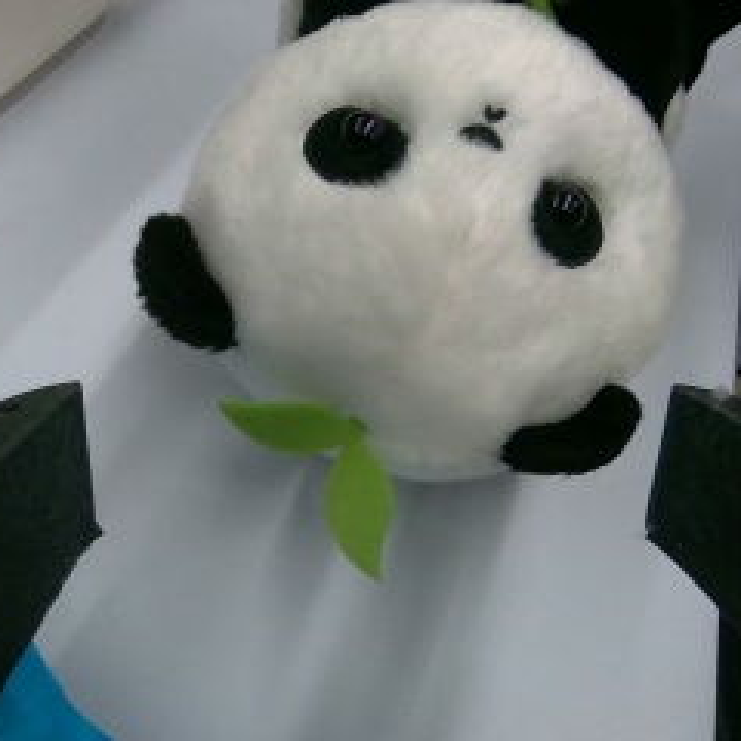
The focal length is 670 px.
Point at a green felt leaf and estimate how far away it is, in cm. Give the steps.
Pixel: (359, 492)
Opposite edges: (348, 561), (369, 446)
Size in pixels = √((369 − 348)² + (561 − 446)²) = 117 px
Real size ≈ 2.8 cm
Depth = focal length × real size / size in pixels = 670 × 2.8 / 117 = 16.0 cm
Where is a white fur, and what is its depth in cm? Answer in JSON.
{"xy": [415, 319], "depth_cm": 14.5}
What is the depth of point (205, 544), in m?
0.20
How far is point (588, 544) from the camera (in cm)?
20.7
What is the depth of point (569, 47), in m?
0.15
